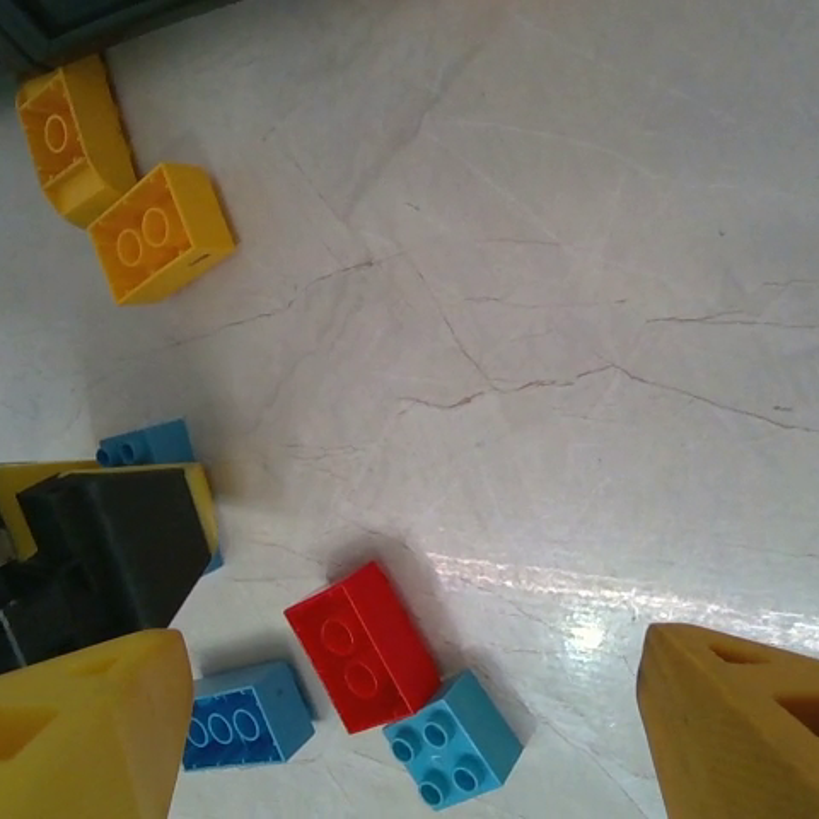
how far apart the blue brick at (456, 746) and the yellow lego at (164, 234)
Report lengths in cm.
Approximately 19.8 cm

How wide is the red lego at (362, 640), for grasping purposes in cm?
Approximately 3.8 cm

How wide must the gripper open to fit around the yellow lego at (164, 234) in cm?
Approximately 3.6 cm

